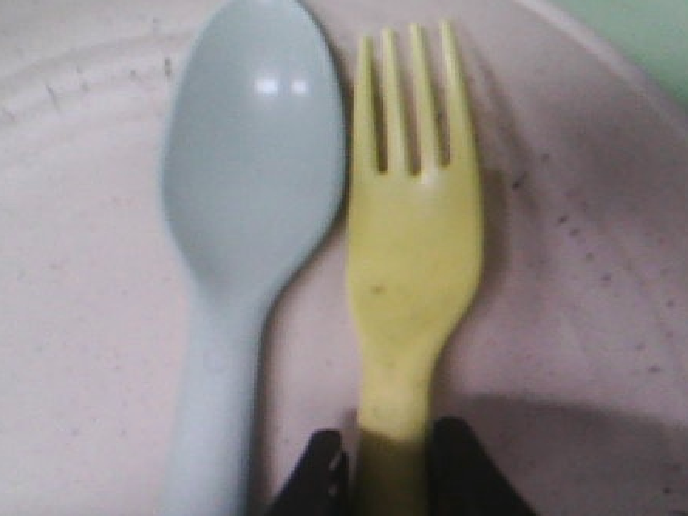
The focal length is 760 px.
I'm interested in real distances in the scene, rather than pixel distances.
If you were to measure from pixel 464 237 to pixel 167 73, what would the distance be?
6.4cm

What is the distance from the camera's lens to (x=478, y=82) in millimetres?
136

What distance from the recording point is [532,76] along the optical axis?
0.429ft

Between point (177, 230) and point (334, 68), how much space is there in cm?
4.1

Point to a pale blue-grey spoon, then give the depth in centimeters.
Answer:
(249,141), 13.5 centimeters

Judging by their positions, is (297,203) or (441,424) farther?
(297,203)

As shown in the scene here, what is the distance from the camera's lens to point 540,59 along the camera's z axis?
0.421 feet

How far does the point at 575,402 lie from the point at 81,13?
116 millimetres

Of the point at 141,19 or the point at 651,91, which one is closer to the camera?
the point at 651,91

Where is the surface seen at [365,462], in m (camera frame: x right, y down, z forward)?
(0.003, 0.031, 0.114)

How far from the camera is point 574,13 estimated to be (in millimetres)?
147

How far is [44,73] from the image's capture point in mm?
148

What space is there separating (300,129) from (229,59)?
1.8cm

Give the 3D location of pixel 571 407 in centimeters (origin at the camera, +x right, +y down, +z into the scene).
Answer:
(4.0, 2.6, 13.2)

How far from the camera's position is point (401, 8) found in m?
0.136

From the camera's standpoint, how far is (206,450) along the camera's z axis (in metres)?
0.125

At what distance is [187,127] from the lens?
13.8 cm

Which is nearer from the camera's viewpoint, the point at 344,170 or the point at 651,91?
the point at 651,91

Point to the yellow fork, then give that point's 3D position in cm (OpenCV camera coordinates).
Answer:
[412,257], at (1.2, 0.0, 12.8)
